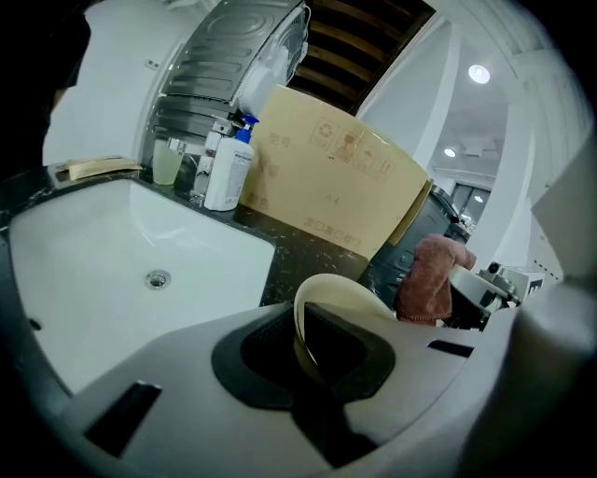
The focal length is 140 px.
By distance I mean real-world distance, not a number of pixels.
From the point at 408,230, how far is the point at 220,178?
0.990 meters

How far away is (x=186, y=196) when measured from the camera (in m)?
0.264

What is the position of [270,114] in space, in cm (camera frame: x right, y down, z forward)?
(-6.8, -29.1, 27.2)

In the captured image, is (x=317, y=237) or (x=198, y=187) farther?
(x=317, y=237)

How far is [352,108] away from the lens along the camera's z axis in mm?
1352

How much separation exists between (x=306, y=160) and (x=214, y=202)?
23.6cm

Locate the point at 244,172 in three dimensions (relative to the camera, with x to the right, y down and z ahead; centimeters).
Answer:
(-11.5, -13.6, 27.5)

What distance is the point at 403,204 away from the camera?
1.246ft

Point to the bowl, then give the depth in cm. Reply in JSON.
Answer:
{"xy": [340, 291], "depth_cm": 13.6}

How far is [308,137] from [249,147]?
145mm

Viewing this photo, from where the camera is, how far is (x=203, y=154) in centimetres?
22.7

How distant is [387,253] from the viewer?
82.0 centimetres

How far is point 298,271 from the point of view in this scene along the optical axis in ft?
0.711

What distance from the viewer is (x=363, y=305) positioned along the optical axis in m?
0.135

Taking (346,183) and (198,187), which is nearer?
(198,187)

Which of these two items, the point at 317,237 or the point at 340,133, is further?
the point at 317,237

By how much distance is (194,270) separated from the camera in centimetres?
25.3

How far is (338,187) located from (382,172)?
0.134m
